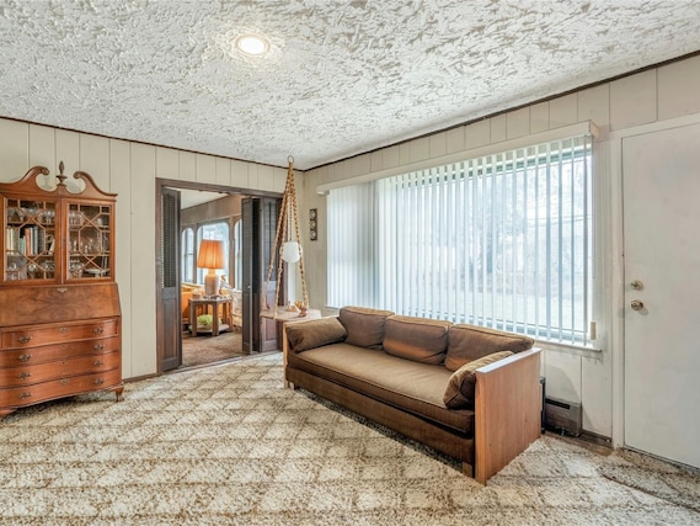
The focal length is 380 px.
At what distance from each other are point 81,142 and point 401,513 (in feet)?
13.8

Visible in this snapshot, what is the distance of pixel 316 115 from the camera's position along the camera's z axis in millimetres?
3381

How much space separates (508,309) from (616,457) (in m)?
1.18

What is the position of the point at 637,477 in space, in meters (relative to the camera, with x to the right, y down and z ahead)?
(1.72, 1.28, 2.35)

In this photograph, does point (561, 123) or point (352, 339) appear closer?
point (561, 123)

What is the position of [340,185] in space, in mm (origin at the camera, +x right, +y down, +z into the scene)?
(-132, -978, 4788)

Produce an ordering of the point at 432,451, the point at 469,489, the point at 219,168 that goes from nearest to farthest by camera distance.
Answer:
the point at 469,489, the point at 432,451, the point at 219,168

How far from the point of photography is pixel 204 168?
14.9ft

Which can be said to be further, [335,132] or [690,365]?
[335,132]

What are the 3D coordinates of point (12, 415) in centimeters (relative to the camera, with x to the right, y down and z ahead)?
(-279, 126, 302)

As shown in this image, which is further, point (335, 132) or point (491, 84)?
point (335, 132)

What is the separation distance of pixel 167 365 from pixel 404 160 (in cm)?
355

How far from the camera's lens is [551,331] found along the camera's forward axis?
119 inches

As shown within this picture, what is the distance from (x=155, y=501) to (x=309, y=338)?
186 centimetres

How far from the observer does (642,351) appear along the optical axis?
2609mm

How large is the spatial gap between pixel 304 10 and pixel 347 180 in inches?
110

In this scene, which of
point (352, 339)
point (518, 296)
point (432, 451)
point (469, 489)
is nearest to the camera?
point (469, 489)

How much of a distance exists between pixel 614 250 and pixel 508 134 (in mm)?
1241

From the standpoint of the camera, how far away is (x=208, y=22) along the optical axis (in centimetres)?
198

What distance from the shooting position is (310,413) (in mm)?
3209

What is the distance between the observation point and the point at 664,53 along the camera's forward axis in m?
2.41

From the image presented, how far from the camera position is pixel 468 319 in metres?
3.51

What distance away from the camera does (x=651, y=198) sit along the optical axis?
258 cm
